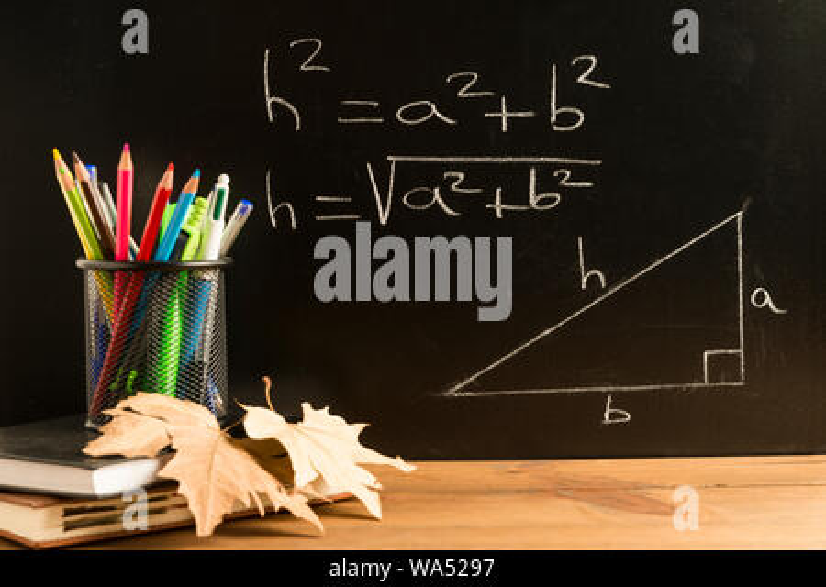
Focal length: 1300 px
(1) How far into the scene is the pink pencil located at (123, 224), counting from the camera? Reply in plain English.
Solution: The scene depth at the pink pencil located at (123, 224) is 81.7 centimetres.
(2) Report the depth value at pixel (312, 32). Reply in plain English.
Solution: Along the camera's viewing axis, pixel (312, 32) is 90.3 centimetres out.
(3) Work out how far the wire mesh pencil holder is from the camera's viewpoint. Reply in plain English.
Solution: In camera coordinates, the wire mesh pencil holder has a depth of 81.7 centimetres.
